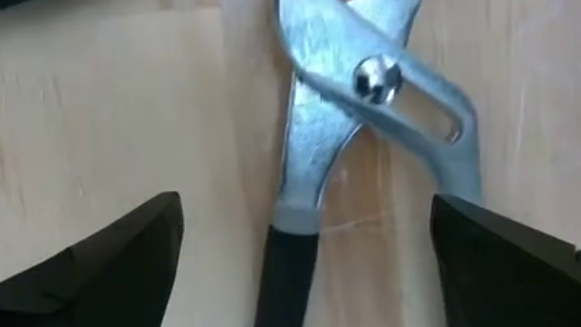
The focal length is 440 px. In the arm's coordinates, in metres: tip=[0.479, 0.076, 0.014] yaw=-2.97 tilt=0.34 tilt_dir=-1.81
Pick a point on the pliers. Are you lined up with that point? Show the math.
Pliers: pixel (342, 35)
Spot straight below the gripper: (304, 206)
Error right in the image ≈ 0.008 m
Error up in the image ≈ 0.044 m
Image right, in the arm's axes = (cos(yaw), sin(yaw)) = (cos(-2.97), sin(-2.97)) = (-0.985, -0.171)
Image up, in the arm's axes = (-sin(yaw), cos(yaw)) = (0.171, -0.985)
Move = error right × image right + error up × image up = 0.008 × (-0.985, -0.171) + 0.044 × (0.171, -0.985) = (0.000, -0.045) m
Goal = tip + move = (0.479, 0.076) + (0.000, -0.045) = (0.479, 0.031) m
Distance to move = √(0.000² + (-0.045)²) = 0.045 m
Lined up (within 0.02 m)? 0.045 ≥ 0.02, so no
